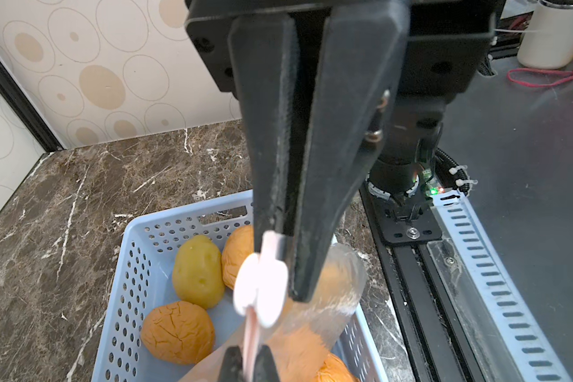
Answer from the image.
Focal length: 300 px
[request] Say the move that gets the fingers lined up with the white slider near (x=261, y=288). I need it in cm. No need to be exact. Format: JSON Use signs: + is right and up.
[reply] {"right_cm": 0, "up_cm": 3}
